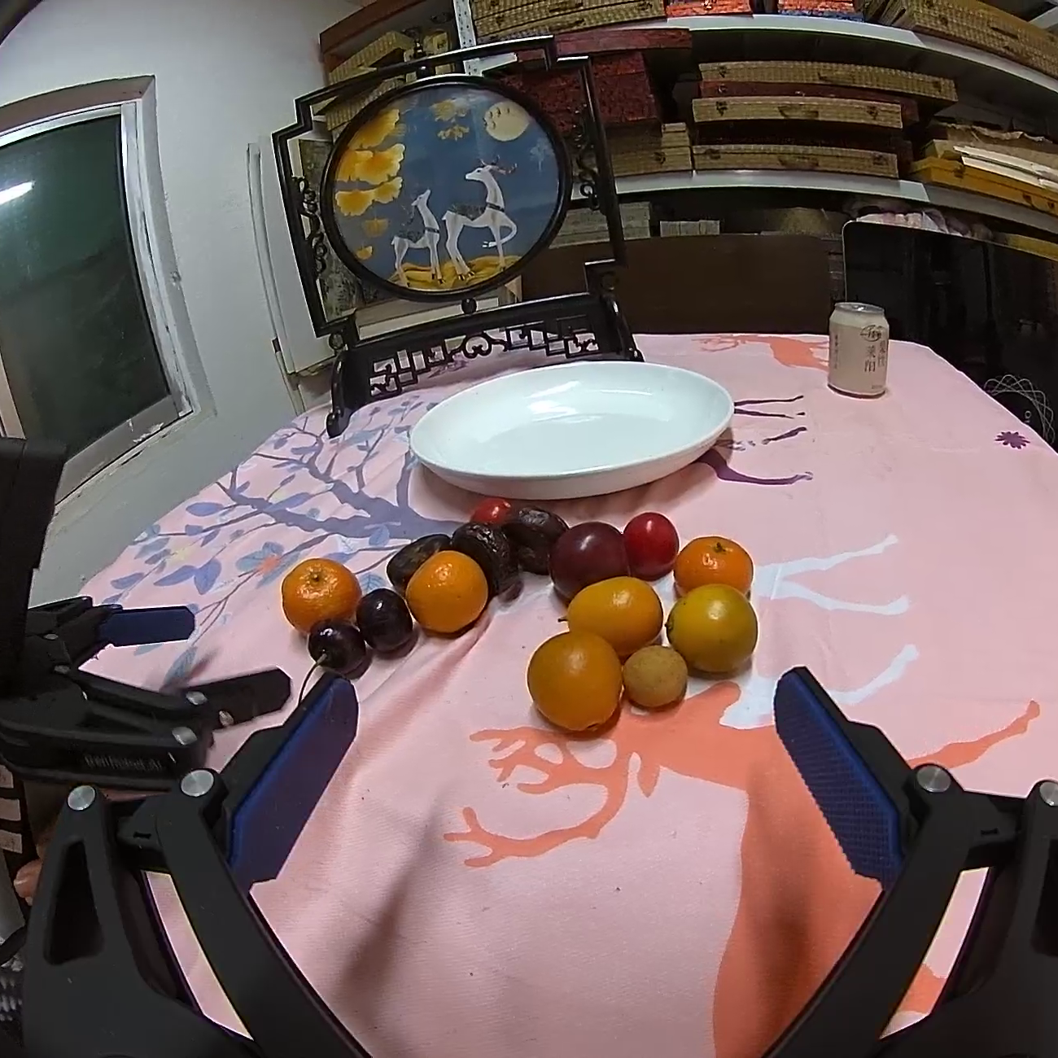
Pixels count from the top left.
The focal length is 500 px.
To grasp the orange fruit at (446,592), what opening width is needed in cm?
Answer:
~4.1 cm
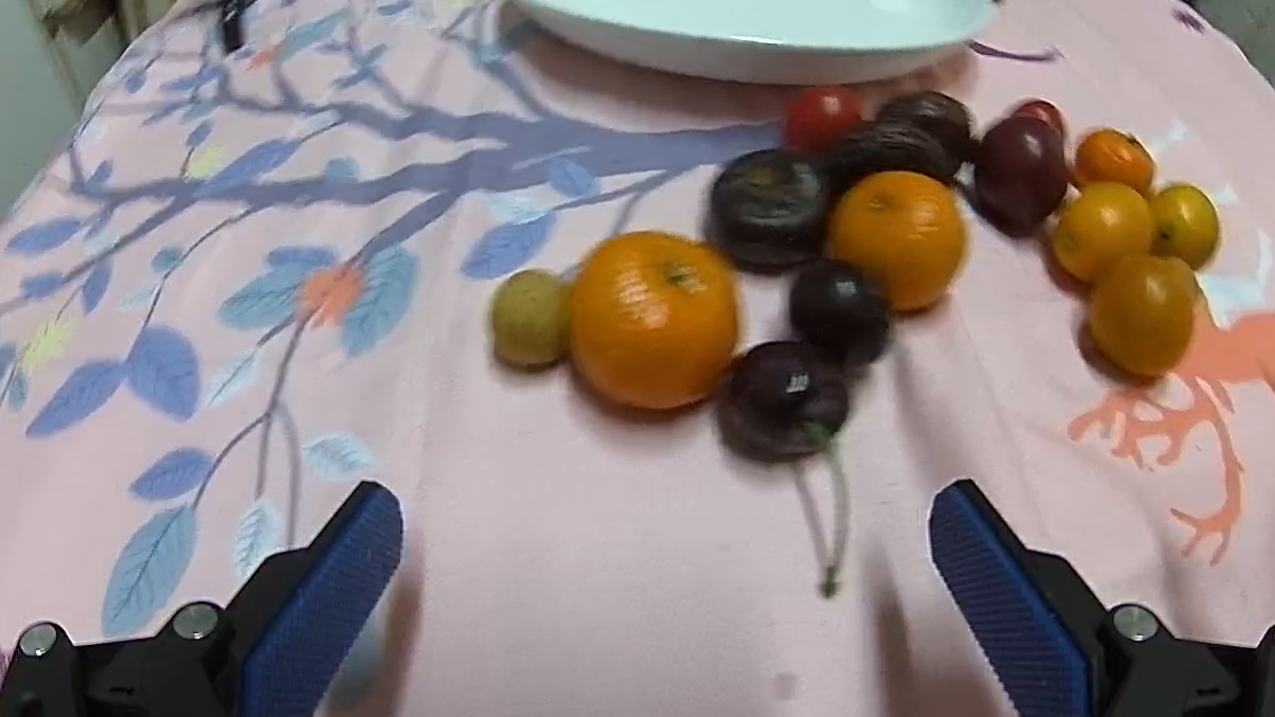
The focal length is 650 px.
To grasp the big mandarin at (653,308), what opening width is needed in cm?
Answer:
~4.0 cm
